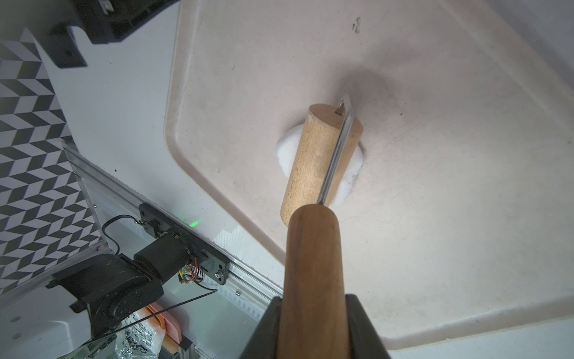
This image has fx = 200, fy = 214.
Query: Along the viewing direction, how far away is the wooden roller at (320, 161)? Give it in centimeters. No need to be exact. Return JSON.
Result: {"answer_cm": 14}
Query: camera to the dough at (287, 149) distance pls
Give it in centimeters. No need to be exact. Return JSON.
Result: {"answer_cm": 19}
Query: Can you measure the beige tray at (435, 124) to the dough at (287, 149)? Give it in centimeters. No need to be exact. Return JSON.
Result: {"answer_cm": 12}
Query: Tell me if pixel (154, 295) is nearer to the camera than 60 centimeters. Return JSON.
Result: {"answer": true}
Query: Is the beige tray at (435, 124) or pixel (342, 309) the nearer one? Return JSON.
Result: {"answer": "pixel (342, 309)"}
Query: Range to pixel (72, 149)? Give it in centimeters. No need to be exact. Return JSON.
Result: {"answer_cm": 42}
